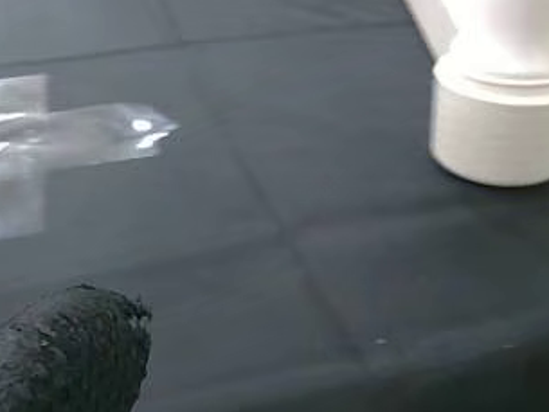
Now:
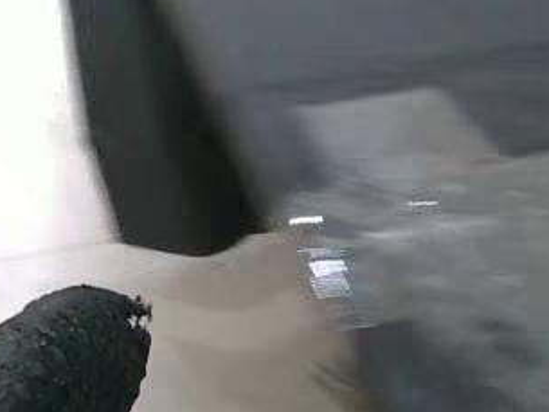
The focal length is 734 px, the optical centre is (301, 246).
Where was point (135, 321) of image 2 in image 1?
on the gripper
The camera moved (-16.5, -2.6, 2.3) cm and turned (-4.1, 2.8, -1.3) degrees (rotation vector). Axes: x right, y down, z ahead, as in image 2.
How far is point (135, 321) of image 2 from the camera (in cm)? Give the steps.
Match in image 1: it moves with the camera, so can't triangulate
Estimated depth ≈ 10.2 cm
